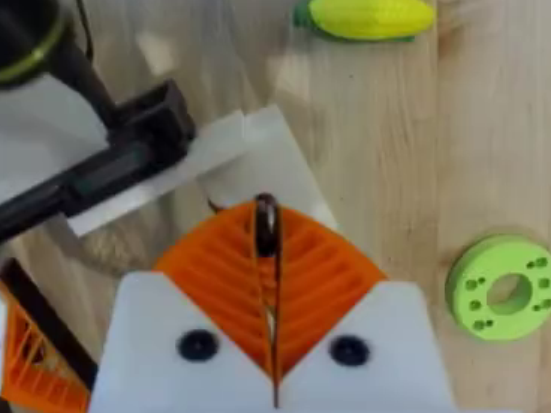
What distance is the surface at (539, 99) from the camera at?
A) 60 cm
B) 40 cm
B) 40 cm

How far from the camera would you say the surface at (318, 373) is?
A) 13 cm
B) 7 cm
A) 13 cm

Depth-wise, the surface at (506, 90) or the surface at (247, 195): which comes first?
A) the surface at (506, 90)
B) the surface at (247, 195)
B) the surface at (247, 195)

